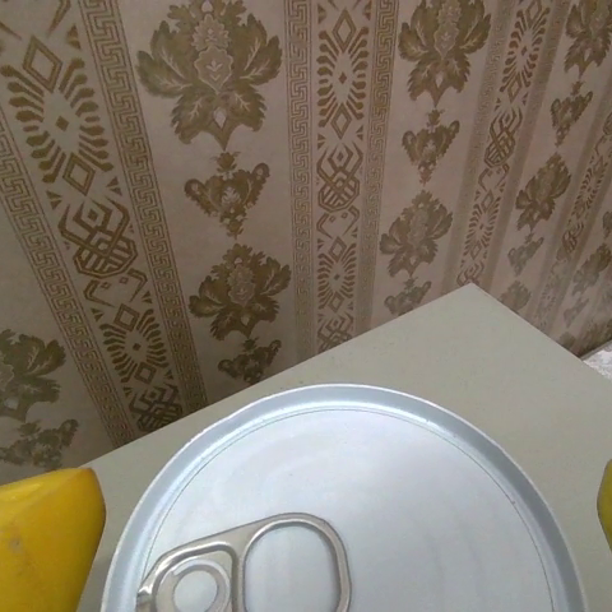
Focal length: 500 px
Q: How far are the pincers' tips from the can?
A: About 0.3 cm.
